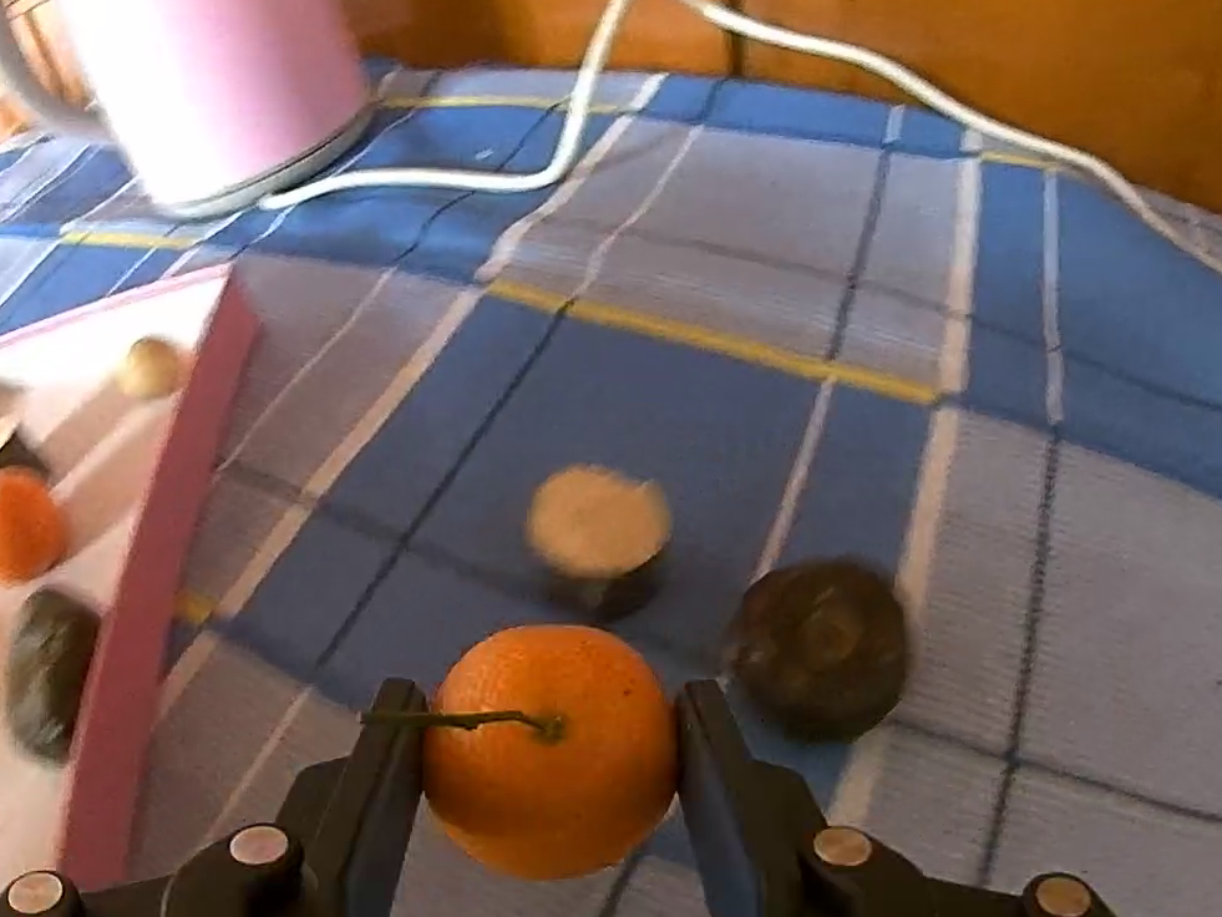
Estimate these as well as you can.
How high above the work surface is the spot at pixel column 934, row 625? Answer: Roughly 0 millimetres.
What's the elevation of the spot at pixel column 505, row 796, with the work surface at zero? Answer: Roughly 68 millimetres.
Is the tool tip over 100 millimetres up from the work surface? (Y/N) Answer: N.
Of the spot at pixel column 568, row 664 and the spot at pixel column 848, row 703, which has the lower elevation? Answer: The spot at pixel column 848, row 703.
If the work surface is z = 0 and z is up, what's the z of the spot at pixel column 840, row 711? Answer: Roughly 16 millimetres.
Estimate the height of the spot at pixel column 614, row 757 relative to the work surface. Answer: Roughly 67 millimetres.
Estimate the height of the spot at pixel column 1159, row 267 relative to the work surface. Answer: Roughly 21 millimetres.
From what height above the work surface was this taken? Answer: Roughly 168 millimetres.
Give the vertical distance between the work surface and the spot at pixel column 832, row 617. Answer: Roughly 20 millimetres.
